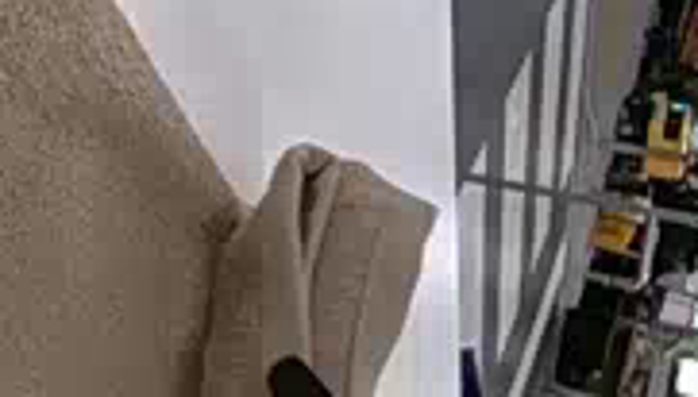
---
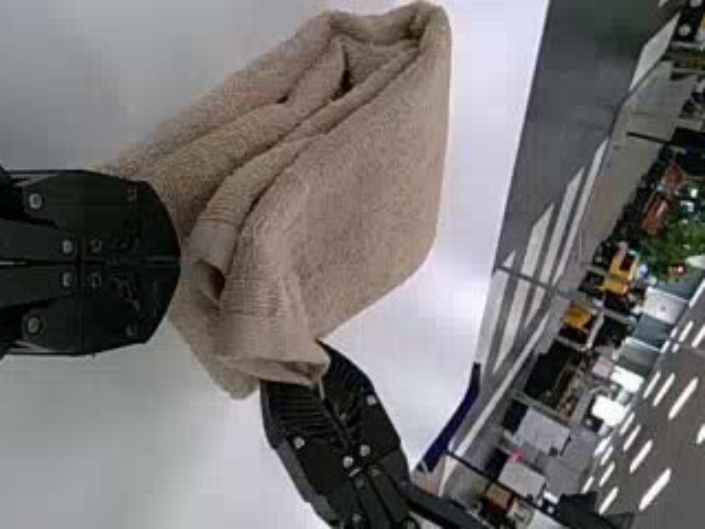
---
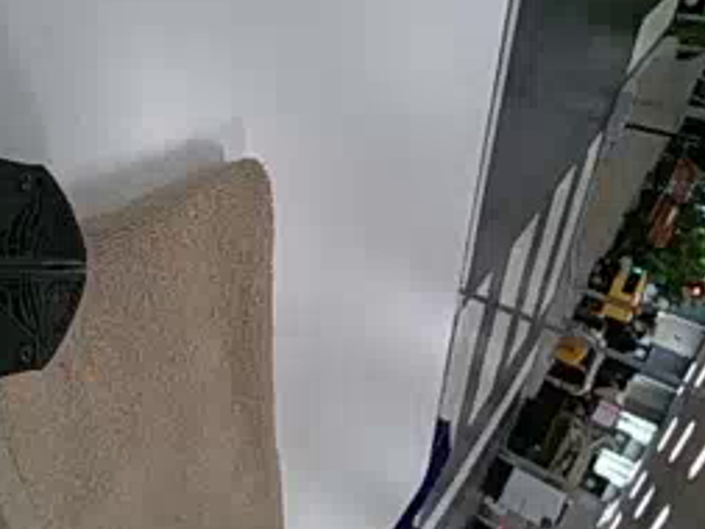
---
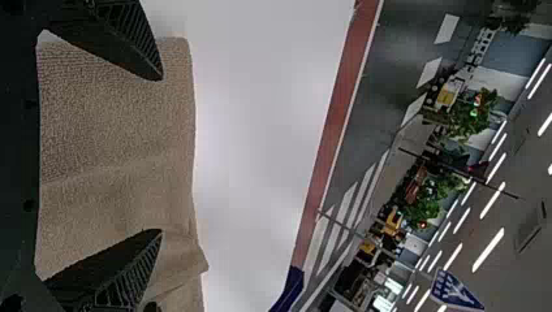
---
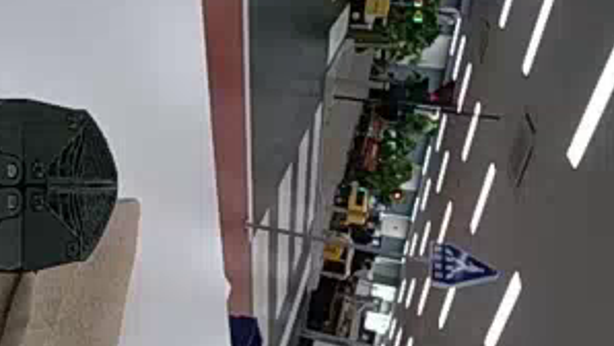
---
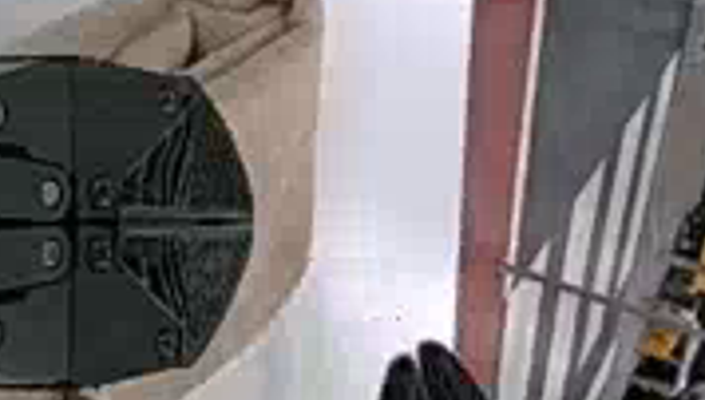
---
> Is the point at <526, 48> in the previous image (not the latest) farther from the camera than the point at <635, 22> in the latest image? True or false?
True.
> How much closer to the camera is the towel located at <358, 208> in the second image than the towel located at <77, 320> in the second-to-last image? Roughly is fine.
64 mm.
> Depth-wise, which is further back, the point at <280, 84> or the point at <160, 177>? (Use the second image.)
The point at <280, 84>.
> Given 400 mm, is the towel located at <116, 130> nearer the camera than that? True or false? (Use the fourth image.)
True.
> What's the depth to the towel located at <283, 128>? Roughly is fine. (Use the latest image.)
Around 369 mm.
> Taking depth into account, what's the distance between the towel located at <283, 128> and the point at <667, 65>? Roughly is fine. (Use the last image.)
Around 5760 mm.
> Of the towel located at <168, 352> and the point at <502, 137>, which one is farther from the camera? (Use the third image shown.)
The point at <502, 137>.
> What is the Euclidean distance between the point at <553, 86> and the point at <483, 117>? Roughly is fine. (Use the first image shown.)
Around 1643 mm.
